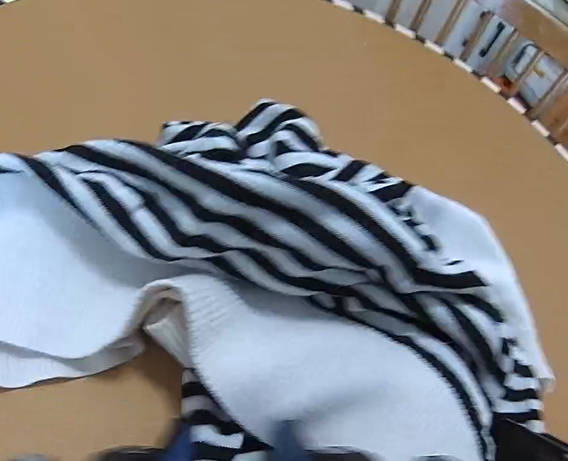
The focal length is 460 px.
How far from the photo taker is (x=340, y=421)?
139mm

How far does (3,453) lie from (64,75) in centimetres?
24.4

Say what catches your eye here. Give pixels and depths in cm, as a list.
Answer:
- round tan table [48, 50]: 29.1 cm
- crumpled knit garment [231, 239]: 16.6 cm

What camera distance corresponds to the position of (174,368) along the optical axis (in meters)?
0.179

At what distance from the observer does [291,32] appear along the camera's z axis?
0.416 m

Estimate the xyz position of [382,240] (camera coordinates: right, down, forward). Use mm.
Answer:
(36, 3, 166)

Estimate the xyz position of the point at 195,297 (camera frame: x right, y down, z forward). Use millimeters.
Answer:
(-30, 22, 152)

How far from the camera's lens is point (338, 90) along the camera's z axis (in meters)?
0.368

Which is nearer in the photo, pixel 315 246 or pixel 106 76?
pixel 315 246

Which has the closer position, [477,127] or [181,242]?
[181,242]

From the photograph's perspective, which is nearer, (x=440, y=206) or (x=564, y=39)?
(x=440, y=206)

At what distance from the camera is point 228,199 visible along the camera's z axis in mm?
165

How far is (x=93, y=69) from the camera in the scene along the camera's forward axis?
0.289m

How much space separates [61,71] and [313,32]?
254 mm

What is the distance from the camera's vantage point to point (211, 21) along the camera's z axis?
0.383m

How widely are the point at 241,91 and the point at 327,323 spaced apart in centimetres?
20.9

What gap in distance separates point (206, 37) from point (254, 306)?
0.279 metres

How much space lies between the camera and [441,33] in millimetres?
771
